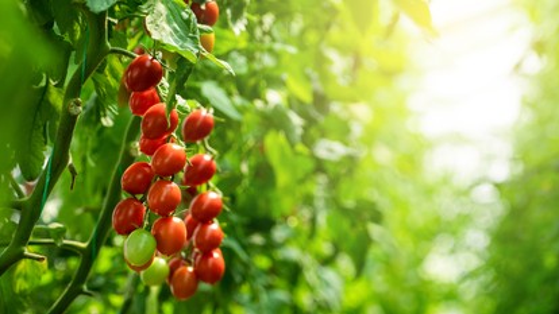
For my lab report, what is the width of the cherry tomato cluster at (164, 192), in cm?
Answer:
9.7 cm
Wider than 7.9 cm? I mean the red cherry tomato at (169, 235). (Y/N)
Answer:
N
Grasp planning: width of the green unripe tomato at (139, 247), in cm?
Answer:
3.0 cm
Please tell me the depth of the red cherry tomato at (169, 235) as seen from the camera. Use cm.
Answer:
112.8 cm
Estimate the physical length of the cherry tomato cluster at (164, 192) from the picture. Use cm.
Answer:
23.5 cm
